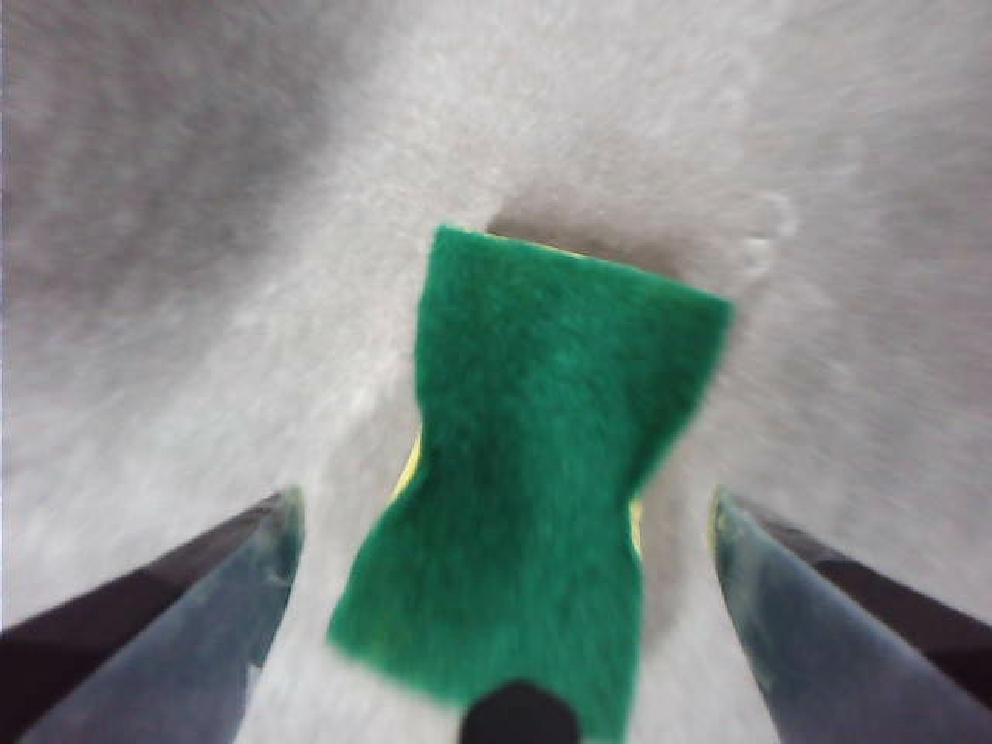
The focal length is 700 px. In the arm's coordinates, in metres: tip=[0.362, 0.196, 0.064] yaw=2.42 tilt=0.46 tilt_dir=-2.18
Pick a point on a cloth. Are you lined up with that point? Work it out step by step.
Cloth: at (537, 481)
Spot straight below the gripper: (511, 496)
Gap right in the image ~ 0.006 m
Gap up in the image ~ 0.004 m
Image right, in the arm's axes = (cos(yaw), sin(yaw)) = (cos(2.42), sin(2.42)) = (-0.751, 0.661)
Image up, in the arm's axes = (-sin(yaw), cos(yaw)) = (-0.661, -0.751)
Move = gap right * image right + gap up * image up = 0.006 * (-0.751, 0.661) + 0.004 * (-0.661, -0.751) = (-0.007, 0.001) m
New position = tip + move = (0.362, 0.196) + (-0.007, 0.001) = (0.355, 0.197) m
Length of the move = sqrt((-0.007)**2 + 0.001**2) = 0.007 m
Lined up (within 0.02 m)? 0.007 < 0.02, so yes
